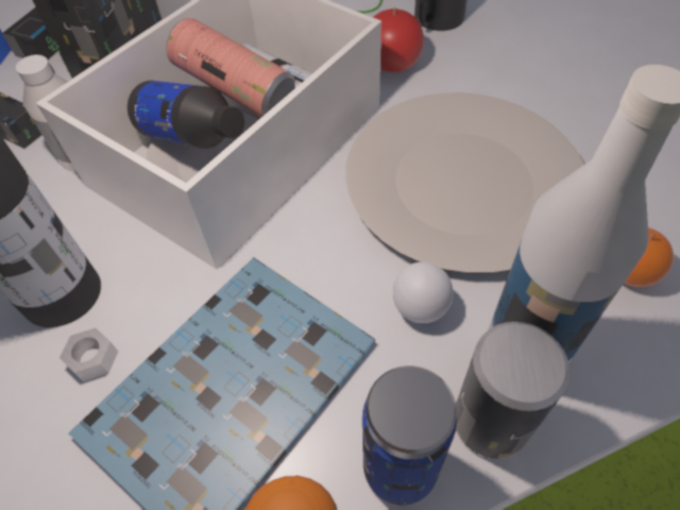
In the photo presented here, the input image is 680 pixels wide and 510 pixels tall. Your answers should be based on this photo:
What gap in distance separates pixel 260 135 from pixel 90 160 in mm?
183

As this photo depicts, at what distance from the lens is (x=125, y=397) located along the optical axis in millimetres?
503

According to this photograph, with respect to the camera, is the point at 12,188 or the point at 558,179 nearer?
the point at 12,188

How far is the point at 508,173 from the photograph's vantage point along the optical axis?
2.116ft

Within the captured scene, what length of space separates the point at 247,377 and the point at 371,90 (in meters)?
0.372

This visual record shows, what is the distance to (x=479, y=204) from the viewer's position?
2.035ft

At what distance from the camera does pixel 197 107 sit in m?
0.569

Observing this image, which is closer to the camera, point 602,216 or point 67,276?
point 602,216

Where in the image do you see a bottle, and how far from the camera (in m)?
(183, 114), 0.571 m

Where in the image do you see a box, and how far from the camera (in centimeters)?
(4, 117), 67.6 centimeters

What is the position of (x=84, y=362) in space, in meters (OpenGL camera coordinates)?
(-0.224, -0.095, -0.513)

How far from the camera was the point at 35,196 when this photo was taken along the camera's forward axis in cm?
46.9

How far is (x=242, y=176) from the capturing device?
54.9cm

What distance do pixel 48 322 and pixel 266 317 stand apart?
204mm

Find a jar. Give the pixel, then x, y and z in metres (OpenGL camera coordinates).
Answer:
[407,432], at (0.041, -0.108, -0.346)

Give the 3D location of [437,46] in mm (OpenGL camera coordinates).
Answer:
(136, 292, -792)

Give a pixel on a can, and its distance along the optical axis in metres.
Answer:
(509, 388), 0.377 metres

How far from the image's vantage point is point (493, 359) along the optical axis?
389 mm

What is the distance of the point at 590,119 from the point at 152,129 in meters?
0.518

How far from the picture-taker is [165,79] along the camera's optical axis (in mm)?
672

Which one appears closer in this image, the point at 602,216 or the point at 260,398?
the point at 602,216
